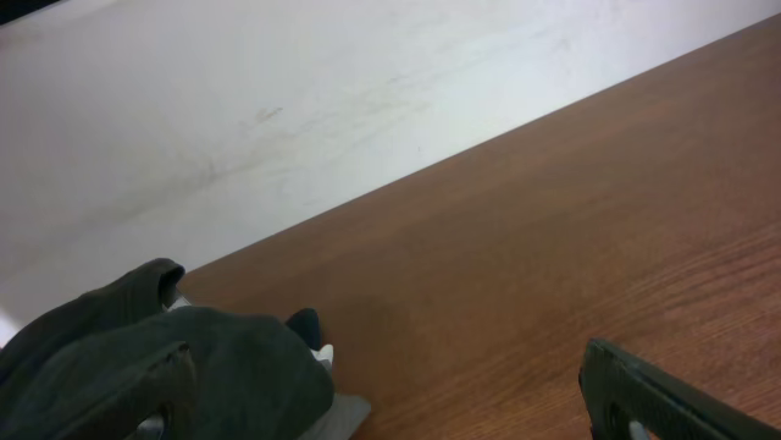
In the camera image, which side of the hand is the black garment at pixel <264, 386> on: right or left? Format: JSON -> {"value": "left"}
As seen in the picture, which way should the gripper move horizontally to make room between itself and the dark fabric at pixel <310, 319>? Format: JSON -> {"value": "right"}
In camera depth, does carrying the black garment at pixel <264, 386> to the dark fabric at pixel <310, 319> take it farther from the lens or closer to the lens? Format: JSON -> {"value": "farther"}
